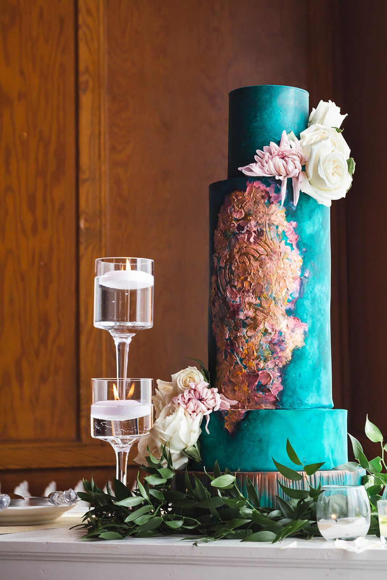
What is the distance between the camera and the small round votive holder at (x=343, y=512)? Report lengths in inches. The camera is 42.4 inches from the small round votive holder at (x=343, y=512).
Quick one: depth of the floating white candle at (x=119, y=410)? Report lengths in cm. Maybe 116.7 centimeters.
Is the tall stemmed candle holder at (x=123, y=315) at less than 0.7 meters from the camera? No
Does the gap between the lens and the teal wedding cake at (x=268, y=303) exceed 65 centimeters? Yes
